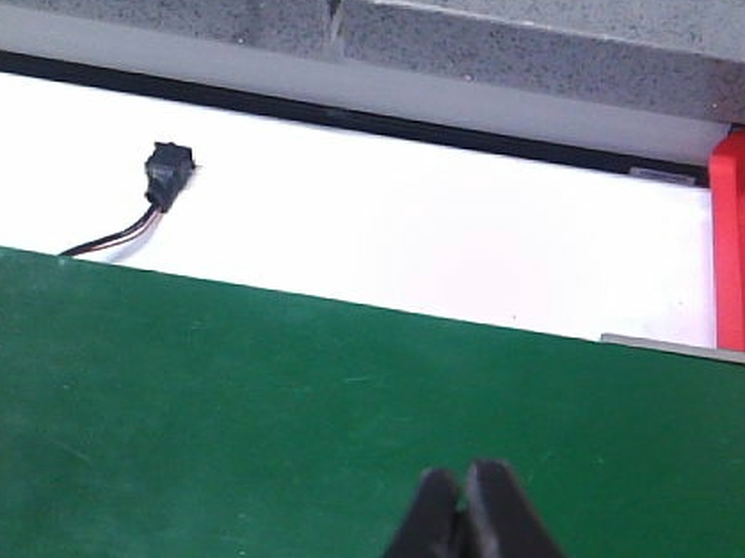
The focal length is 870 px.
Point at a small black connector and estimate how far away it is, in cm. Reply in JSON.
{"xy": [171, 160], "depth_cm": 47.8}
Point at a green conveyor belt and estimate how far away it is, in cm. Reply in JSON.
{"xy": [155, 468], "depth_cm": 30.7}
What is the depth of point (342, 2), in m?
0.446
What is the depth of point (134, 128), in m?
0.509
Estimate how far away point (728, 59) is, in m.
0.435
